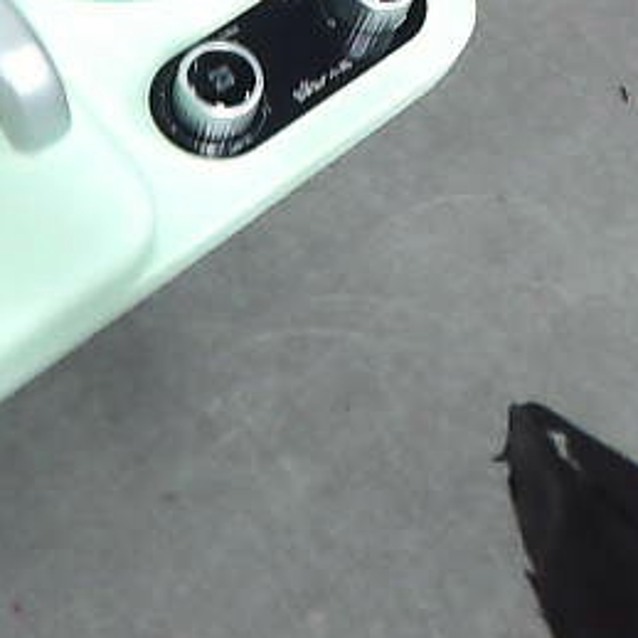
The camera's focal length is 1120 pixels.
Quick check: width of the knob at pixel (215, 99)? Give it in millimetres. 34
